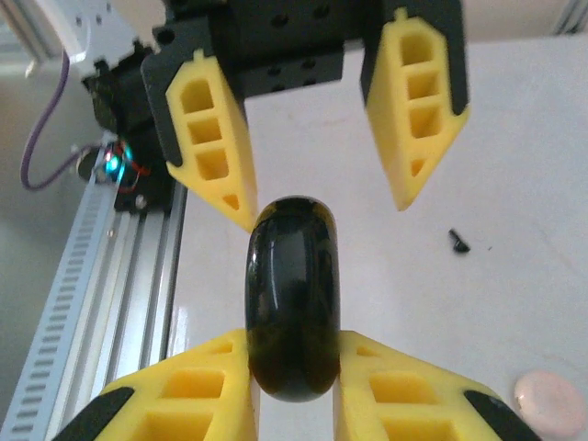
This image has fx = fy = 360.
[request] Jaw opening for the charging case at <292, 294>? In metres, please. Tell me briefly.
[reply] Around 0.019 m across.
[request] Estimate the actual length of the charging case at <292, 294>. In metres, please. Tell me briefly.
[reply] around 0.045 m
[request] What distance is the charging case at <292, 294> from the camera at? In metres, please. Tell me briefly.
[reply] I'd estimate 0.068 m.
